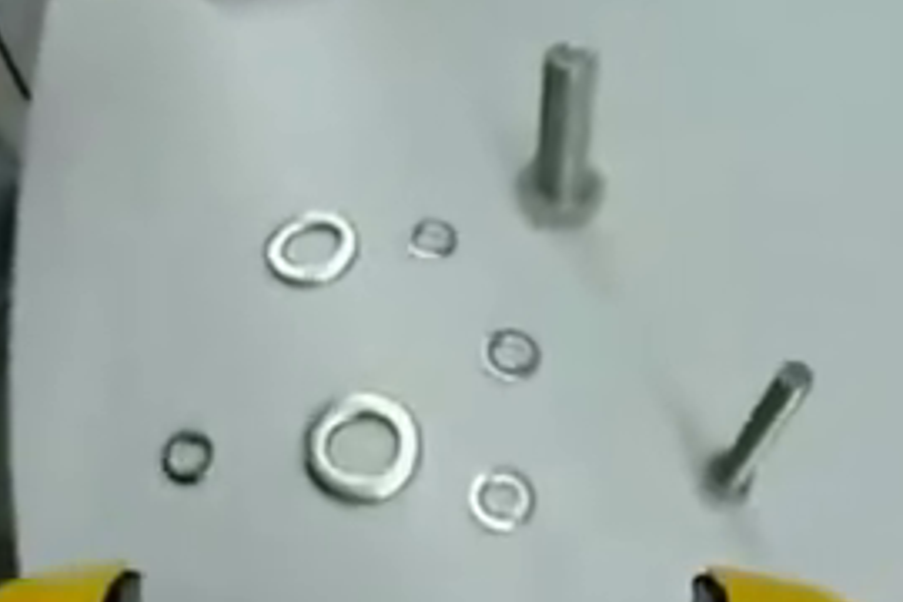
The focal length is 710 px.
I'd like to know the width of the washer located at 362,489. Roughly 0.034m.
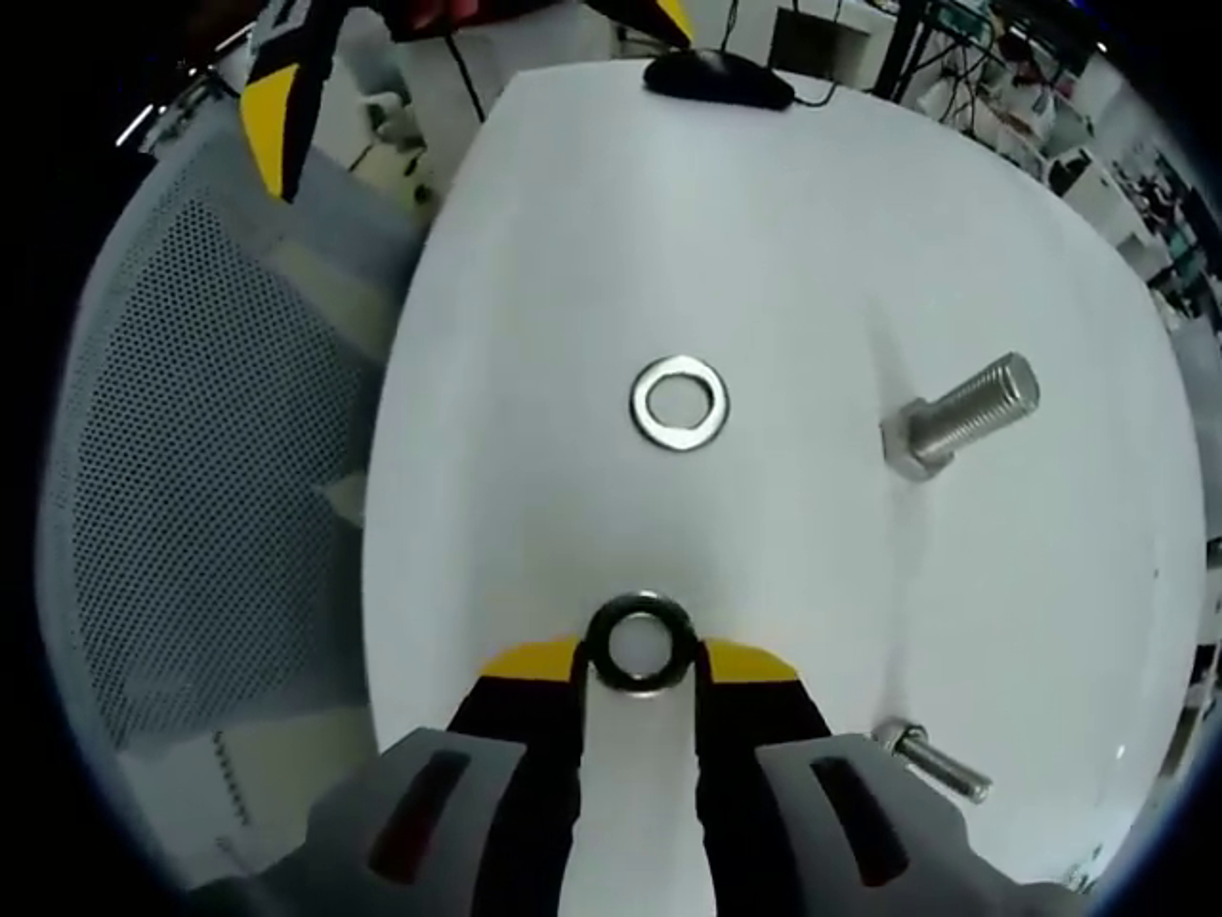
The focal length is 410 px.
I'd like to know the width of the small washer located at 673,438. Roughly 0.035m.
